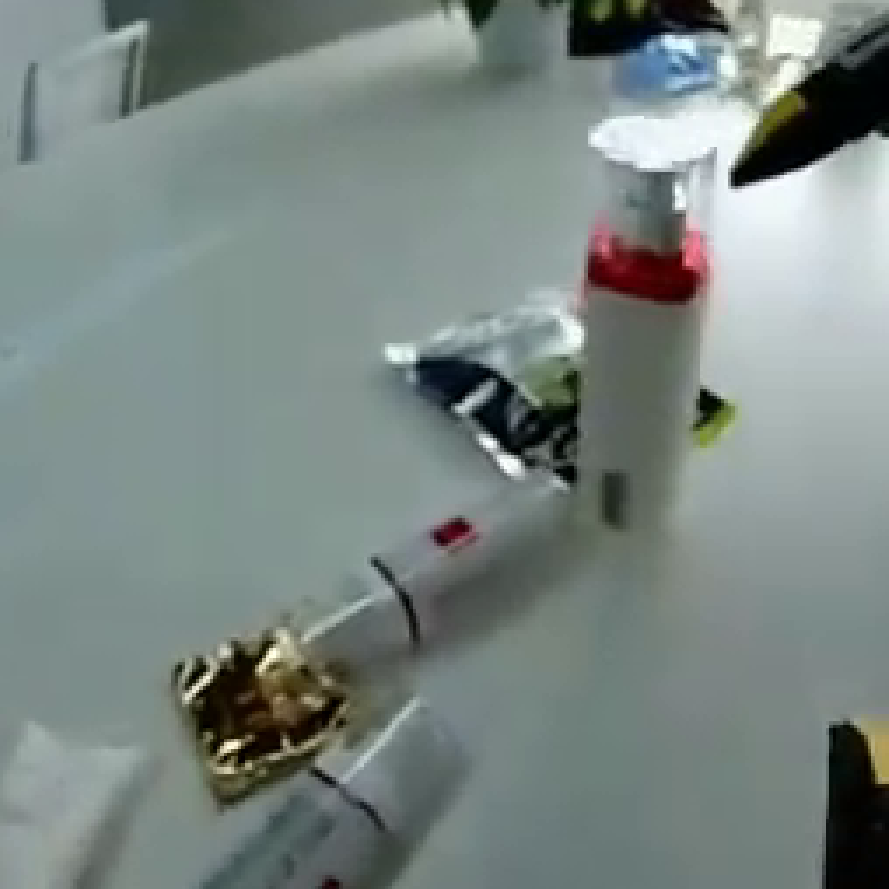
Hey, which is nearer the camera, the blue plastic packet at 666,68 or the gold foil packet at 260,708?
the gold foil packet
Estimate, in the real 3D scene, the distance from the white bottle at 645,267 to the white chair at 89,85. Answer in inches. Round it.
49 inches
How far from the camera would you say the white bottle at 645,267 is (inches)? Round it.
8 inches
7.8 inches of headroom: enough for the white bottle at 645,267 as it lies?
yep
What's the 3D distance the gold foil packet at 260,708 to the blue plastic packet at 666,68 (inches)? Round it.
35 inches
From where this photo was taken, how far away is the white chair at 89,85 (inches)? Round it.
45 inches
